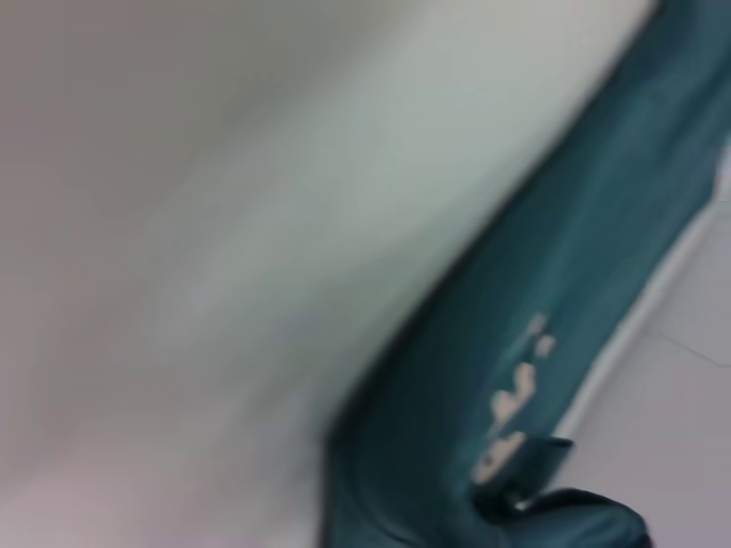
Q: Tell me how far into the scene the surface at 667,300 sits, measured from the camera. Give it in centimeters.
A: Around 117.0 centimeters.
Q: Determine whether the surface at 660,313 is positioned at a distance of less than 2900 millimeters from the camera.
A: yes
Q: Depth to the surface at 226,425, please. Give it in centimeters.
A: About 16.3 centimeters from the camera.
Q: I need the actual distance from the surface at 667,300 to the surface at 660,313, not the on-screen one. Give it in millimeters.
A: About 28 millimeters.
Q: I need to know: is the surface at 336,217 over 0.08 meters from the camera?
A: yes
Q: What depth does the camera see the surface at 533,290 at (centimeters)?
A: Its depth is about 24.2 centimeters.
